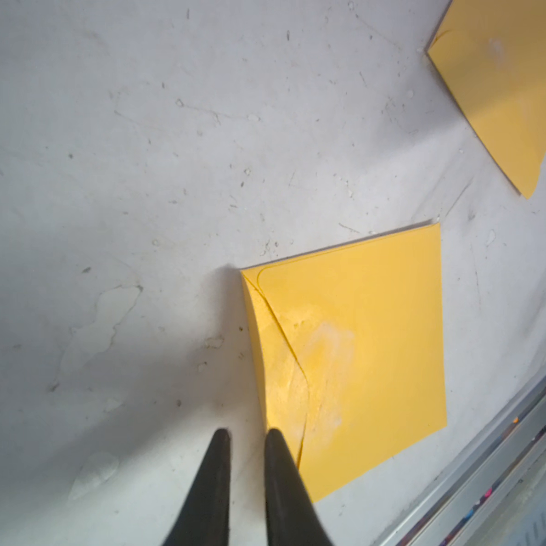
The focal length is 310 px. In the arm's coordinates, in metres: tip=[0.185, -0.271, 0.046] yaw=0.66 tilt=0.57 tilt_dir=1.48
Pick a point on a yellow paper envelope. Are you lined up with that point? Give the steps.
Yellow paper envelope: at (508, 52)
Where the gripper would land: (221, 402)
Gap right in the picture ≈ 0.164 m
Gap up in the picture ≈ 0.158 m
Picture right, in the arm's axes = (cos(yaw), sin(yaw)) = (cos(0.66), sin(0.66)) = (0.790, 0.613)
Picture up, in the arm's axes = (-sin(yaw), cos(yaw)) = (-0.613, 0.790)
Move = gap right * picture right + gap up * picture up = 0.164 * (0.790, 0.613) + 0.158 * (-0.613, 0.790) = (0.033, 0.225) m
New position = tip + move = (0.185, -0.271) + (0.033, 0.225) = (0.218, -0.046) m
Distance to move = sqrt(0.033^2 + 0.225^2) = 0.227 m
Lined up (within 0.02 m)? 0.227 >= 0.02, so no
